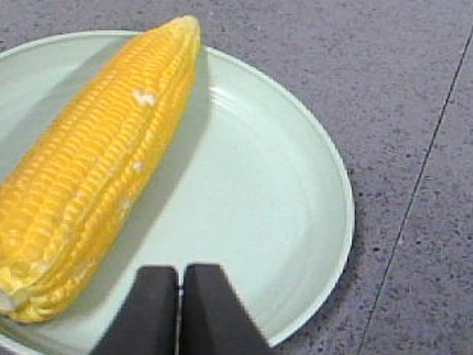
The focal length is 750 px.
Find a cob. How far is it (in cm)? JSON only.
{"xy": [47, 228], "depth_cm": 27.6}
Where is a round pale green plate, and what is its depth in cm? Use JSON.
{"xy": [249, 193], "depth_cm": 35.5}
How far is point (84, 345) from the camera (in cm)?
28.4
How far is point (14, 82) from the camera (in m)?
0.370
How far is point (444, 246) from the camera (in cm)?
35.8
